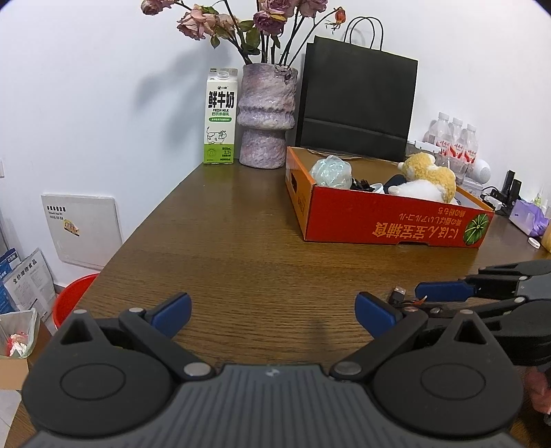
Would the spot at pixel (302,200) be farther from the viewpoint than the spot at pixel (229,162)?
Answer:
no
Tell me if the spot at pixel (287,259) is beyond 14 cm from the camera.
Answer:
yes
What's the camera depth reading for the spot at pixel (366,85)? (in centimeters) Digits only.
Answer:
49.2
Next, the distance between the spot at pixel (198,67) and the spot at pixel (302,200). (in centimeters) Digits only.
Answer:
52.3
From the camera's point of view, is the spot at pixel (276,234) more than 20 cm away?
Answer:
yes
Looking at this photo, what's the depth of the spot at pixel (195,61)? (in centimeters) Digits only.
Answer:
56.2
